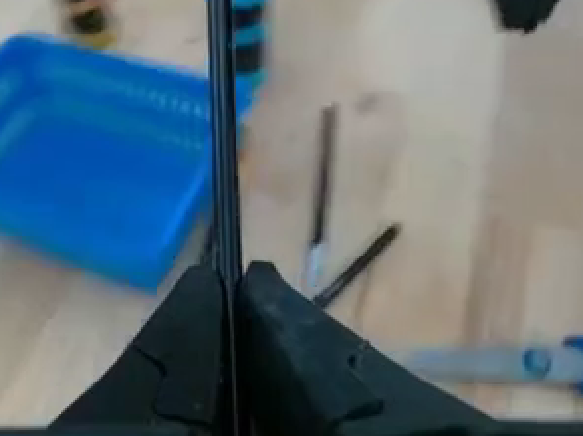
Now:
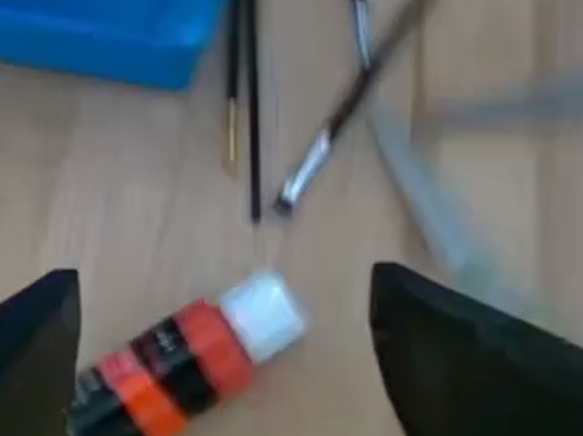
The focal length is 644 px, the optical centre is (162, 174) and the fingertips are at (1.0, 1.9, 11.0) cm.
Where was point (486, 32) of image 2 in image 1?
[425, 292]
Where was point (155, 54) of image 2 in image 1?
[126, 257]
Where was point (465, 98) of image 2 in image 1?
[393, 350]
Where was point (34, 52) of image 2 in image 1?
[38, 238]
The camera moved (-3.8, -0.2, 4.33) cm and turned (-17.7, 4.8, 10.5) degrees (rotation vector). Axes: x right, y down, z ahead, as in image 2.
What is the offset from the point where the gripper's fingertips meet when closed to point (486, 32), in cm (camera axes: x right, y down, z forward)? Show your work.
In image 1: (425, 292)
Lens distortion: small
With the camera's turn undone = (425, 292) rotated by (17.7, -4.8, -10.5) degrees = (363, 48)
Disparity in x = 363 - 486 = -123 px
Pixels from centre = 363 - 162 = 201 px
Depth = (focal length × move right - pixels from centre × move ahead) / disparity = (644 × (-3.8) - 201 × 4.33) / (-123) = (-2447.2 - 870.33) / (-123) = -3317.53 / (-123) = 27.0 cm
Right of the camera = (x - centre x) × depth / focal length = (486 - 162) × 27.0 / 644 = 13.6 cm
Down from the camera = (y - centre y) × depth / focal length = (32 - 174) × 27.0 / 644 = -6.0 cm
From the fingertips = (right, down, depth) - fingertips = (13.6, -6.0, 27.0) - (1.0, 1.9, 11.0) = (12.6, -7.9, 16.0) cm
Is that point where the fingertips would close? no
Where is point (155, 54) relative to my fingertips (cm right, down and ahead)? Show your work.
In image 1: (126, 257)
Lens distortion: small
With the camera's turn undone = (126, 257) rotated by (17.7, -4.8, -10.5) degrees = (68, 68)
Disparity in x = 68 - 155 = -87 px
Pixels from centre = 68 - 162 = -94 px
Depth = (focal length × move right - pixels from centre × move ahead) / disparity = (644 × (-3.8) - (-94) × 4.33) / (-87) = (-2447.2 - (-407.02)) / (-87) = -2040.18 / (-87) = 23.5 cm
Right of the camera = (x - centre x) × depth / focal length = (155 - 162) × 23.5 / 644 = -0.3 cm
Down from the camera = (y - centre y) × depth / focal length = (54 - 174) × 23.5 / 644 = -4.4 cm
From the fingertips = (right, down, depth) - fingertips = (-0.3, -4.4, 23.5) - (1.0, 1.9, 11.0) = (-1.3, -6.3, 12.5) cm
Is that point where the fingertips would close? no
